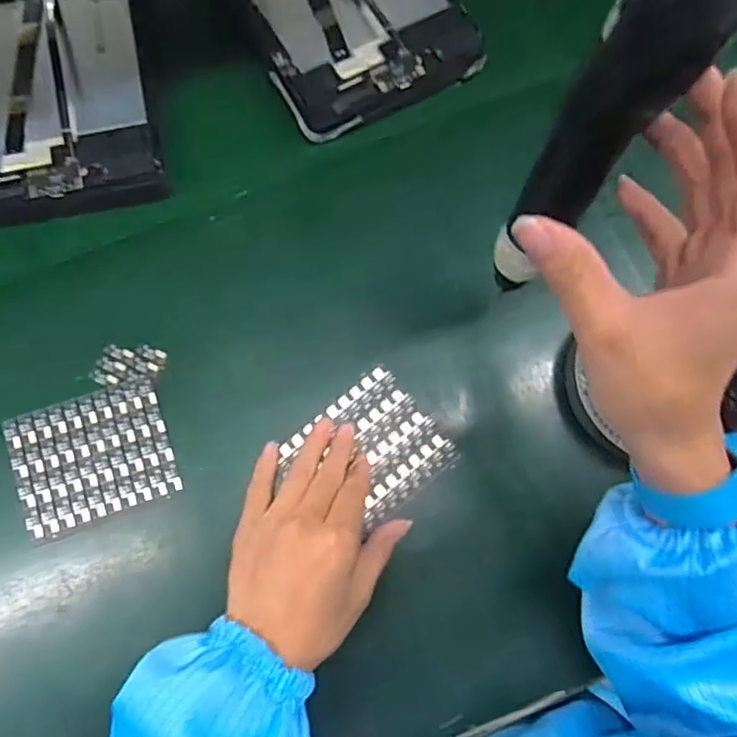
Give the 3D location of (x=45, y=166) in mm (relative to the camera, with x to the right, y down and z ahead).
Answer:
(-228, -141, 394)

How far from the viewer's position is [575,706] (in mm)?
349

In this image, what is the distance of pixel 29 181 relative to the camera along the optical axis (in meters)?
0.388

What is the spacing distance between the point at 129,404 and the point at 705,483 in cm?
32.3

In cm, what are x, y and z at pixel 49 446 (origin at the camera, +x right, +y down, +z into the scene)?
(-20.8, 5.1, 35.7)

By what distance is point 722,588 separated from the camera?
27.1cm

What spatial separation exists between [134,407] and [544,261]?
0.270m

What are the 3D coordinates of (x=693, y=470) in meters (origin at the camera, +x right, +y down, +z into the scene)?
(0.136, 0.044, 0.256)

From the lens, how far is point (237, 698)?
271 millimetres

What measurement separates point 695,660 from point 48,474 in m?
0.371

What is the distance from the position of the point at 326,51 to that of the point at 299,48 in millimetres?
20

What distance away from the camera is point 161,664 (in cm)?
27.7

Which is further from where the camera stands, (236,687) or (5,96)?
(5,96)

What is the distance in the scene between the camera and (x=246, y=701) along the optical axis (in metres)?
0.273

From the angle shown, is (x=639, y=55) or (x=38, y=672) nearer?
(x=639, y=55)

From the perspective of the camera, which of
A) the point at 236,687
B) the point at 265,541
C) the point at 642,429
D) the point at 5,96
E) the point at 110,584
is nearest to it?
the point at 642,429

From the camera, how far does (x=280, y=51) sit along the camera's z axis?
1.421 ft

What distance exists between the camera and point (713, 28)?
19.6 cm

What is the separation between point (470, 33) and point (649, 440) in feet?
1.129

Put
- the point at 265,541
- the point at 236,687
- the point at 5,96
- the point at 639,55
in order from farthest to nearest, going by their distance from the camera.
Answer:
the point at 5,96, the point at 265,541, the point at 236,687, the point at 639,55

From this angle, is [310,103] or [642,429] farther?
[310,103]

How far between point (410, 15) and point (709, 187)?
29.2 centimetres

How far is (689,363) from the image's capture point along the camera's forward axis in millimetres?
236
